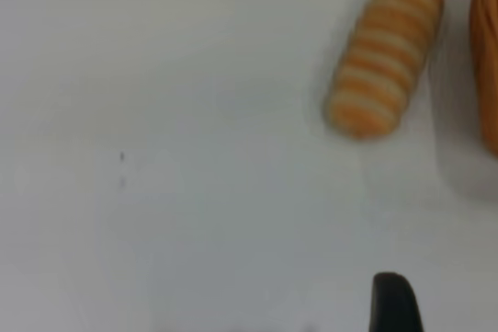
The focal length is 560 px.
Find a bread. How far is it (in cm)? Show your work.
Position in the image: (385, 54)
Edges: (348, 39), (422, 70)
Size in the image = sqrt((422 - 348)**2 + (70 - 39)**2) = 80 px
Real size ~ 6.4 cm
Distance from the camera = focal length * real size / size in the image = 560 * 6.4 / 80 = 44.8 cm
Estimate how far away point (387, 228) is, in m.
0.447
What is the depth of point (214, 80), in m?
0.467
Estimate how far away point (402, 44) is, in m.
0.445
